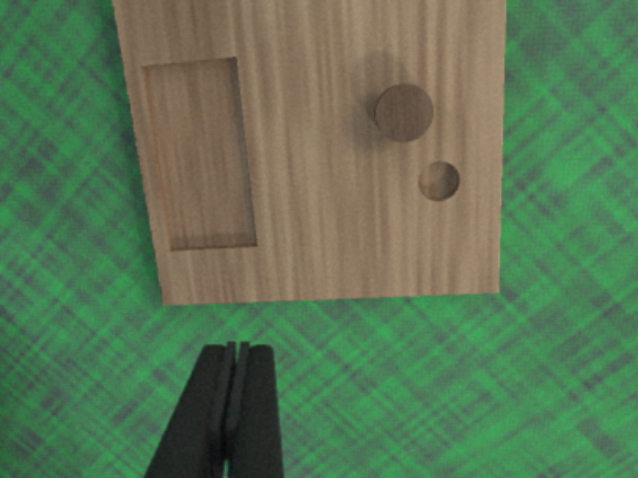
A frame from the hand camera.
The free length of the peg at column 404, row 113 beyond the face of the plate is 7 mm.
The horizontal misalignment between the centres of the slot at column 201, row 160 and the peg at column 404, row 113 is 65 mm.
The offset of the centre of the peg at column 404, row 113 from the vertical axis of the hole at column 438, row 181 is 25 mm.
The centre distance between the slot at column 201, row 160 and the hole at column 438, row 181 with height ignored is 76 mm.
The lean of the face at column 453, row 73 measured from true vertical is 90 deg.
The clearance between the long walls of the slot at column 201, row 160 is 31 mm.
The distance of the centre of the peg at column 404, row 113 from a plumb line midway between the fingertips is 60 mm.
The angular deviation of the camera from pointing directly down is 17 deg.
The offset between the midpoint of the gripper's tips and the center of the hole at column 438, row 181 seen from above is 56 mm.
